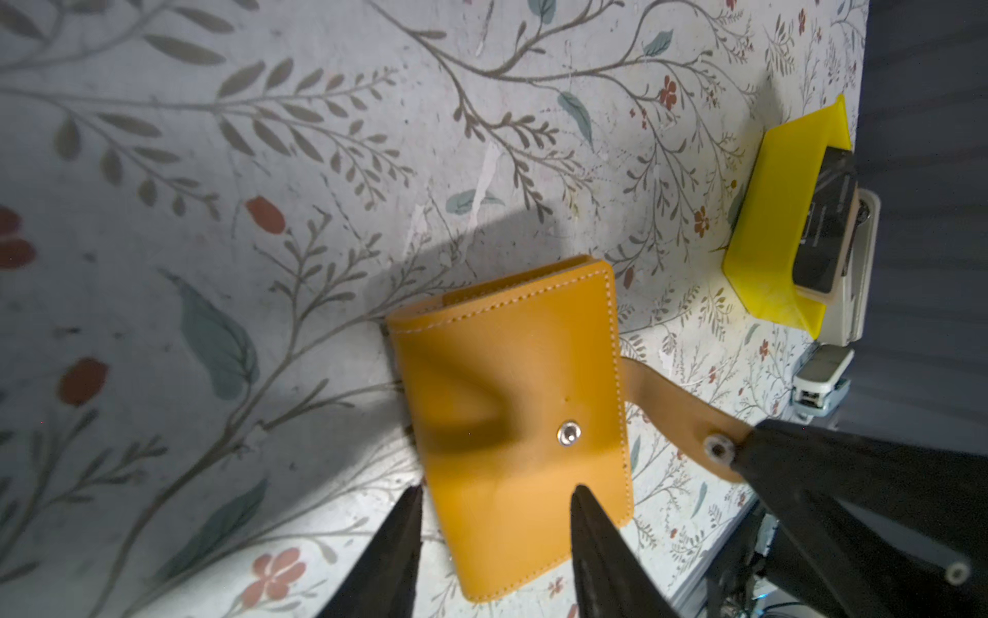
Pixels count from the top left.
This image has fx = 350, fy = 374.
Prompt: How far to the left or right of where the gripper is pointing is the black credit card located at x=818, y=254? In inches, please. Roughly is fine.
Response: About 8 inches right.

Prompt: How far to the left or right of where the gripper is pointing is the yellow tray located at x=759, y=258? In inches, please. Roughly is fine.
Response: About 7 inches right.

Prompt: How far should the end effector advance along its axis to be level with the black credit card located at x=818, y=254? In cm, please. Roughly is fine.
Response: The black credit card located at x=818, y=254 is 15 centimetres ahead.

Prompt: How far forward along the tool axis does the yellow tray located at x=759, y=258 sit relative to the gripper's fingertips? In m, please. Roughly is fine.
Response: 0.15 metres or so.

